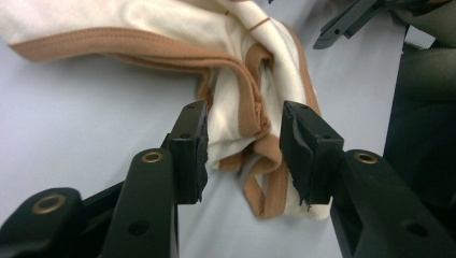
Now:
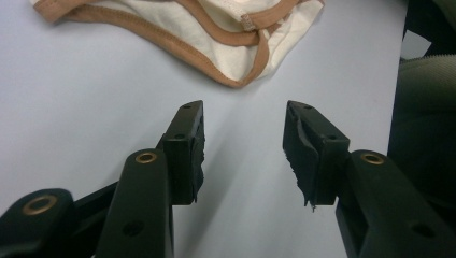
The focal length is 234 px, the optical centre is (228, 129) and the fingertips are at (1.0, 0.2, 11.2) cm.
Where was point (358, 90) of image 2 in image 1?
[359, 86]
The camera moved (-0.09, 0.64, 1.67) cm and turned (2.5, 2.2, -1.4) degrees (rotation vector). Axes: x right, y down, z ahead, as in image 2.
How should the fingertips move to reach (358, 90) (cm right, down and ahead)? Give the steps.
Match in image 1: (359, 86)
Lens distortion: small
Without the rotation = (359, 86) rotated by (-2.5, -2.2, 1.4) degrees = (347, 100)
Parallax in x = 347 - 358 = -11 px
Pixels from centre = 347 - 228 = 119 px
Depth = (focal length × move right - pixels from centre × move ahead) / parallax = (234 × (-0.09) - 119 × 1.67) / (-11) = (-21.06 - 198.73) / (-11) = -219.79 / (-11) = 20.0 cm
Right of the camera = (x - centre x) × depth / focal length = (358 - 228) × 20.0 / 234 = 11.1 cm
Down from the camera = (y - centre y) × depth / focal length = (90 - 129) × 20.0 / 234 = -3.3 cm
From the fingertips = (right, down, depth) - fingertips = (11.1, -3.3, 20.0) - (1.0, 0.2, 11.2) = (10.1, -3.5, 8.8) cm
Between the fingers? no
